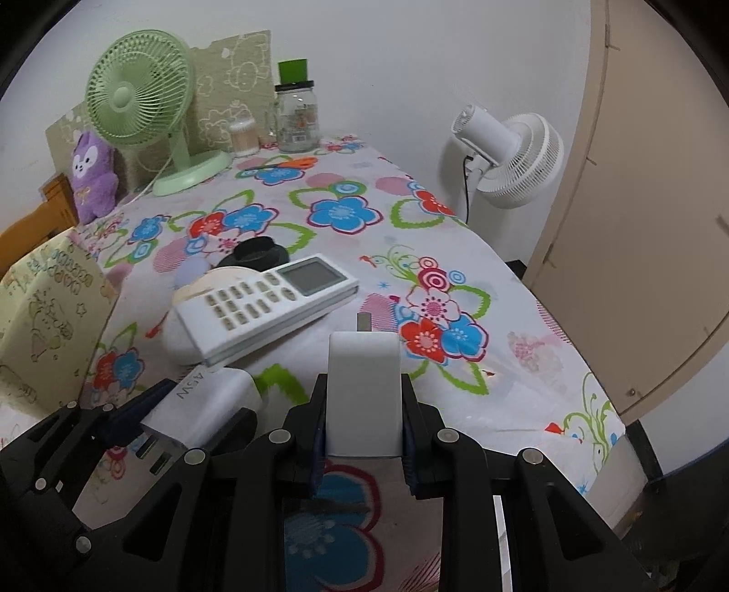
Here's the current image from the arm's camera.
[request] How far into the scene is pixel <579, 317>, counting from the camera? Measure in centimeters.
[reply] 95.5
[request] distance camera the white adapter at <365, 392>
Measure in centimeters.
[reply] 9.2
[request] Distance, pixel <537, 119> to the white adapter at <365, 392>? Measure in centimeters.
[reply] 73.3
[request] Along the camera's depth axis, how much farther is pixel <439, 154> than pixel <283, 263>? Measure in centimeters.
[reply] 45.6
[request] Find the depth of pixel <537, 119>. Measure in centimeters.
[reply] 45.1
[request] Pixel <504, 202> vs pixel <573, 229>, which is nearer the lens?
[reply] pixel <504, 202>
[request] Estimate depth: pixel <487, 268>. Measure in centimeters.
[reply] 23.7
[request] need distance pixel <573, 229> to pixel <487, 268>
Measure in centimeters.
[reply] 101.3
